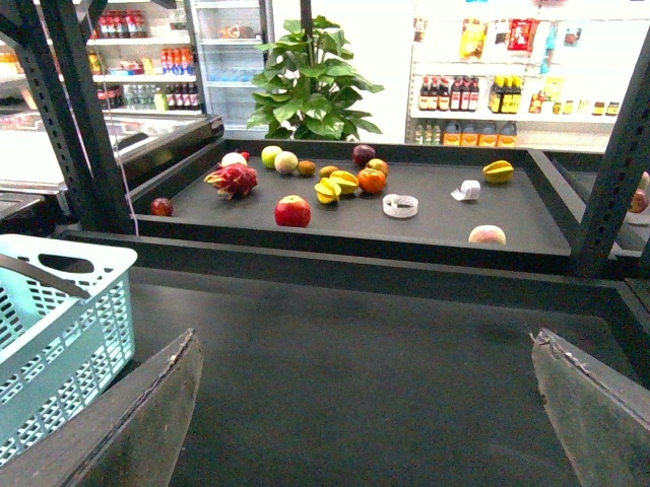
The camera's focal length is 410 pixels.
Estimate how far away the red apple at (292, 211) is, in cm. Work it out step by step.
Physical size ≈ 9.3 cm
Endpoints: (274, 211), (310, 211)
Apparent size = 310 - 274 = 36 px
Distance from the camera = focal length · physical size / apparent size = 410 · 9.3 / 36 = 105.9 cm
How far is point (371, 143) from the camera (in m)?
1.550
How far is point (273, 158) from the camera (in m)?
1.489
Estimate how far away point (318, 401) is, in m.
0.610
